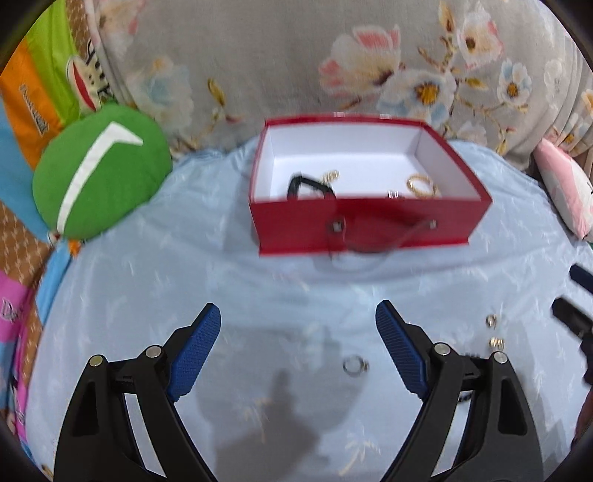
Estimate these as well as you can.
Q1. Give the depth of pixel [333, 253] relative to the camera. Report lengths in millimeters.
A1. Approximately 293 mm.

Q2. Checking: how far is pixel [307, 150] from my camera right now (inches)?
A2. About 17 in from the camera.

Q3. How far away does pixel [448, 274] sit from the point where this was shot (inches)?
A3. Maybe 10 in.

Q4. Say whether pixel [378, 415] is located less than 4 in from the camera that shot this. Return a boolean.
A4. false

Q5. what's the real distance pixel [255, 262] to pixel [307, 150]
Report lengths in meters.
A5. Roughly 0.27 m in a straight line.

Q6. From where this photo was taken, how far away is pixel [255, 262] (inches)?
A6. I'd say 11 in.

